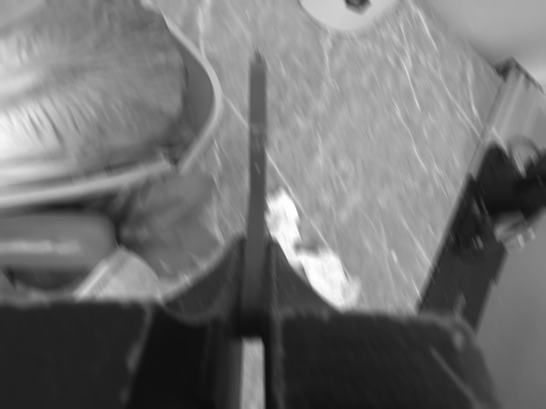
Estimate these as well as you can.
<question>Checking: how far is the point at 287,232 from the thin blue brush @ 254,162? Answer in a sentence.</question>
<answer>The distance is about 271 mm.</answer>
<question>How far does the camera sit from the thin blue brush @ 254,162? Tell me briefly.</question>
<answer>Estimated at 150 mm.</answer>
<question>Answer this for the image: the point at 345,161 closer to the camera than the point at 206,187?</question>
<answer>No</answer>
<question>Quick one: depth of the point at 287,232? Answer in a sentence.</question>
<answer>I'd say 415 mm.</answer>
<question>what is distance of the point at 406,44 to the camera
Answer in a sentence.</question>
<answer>That's 544 mm.</answer>
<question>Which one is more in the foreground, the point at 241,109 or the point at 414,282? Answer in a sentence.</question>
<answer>Pretty sure it's the point at 241,109.</answer>
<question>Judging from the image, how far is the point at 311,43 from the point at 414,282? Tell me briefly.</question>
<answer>380 mm</answer>
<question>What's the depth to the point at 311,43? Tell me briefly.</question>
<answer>Maybe 476 mm.</answer>
